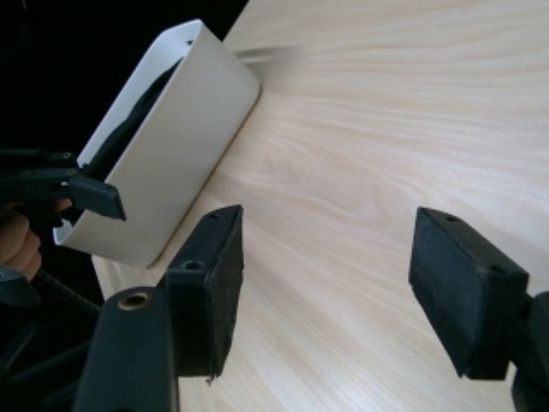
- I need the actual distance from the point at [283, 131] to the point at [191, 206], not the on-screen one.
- 14.3 cm
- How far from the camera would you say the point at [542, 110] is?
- 18.5 cm
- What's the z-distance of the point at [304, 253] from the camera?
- 26.5 cm
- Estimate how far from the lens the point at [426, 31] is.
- 27.7 cm
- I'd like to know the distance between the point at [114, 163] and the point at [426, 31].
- 31.7 cm
